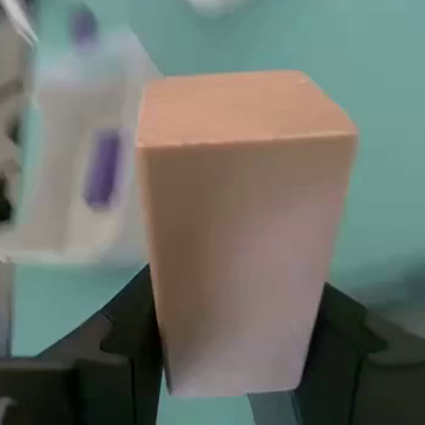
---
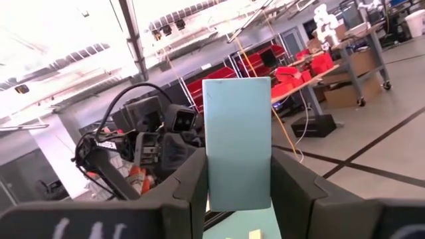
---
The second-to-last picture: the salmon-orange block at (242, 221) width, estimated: 0.030 meters.
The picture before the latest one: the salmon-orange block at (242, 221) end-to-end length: 0.066 meters.
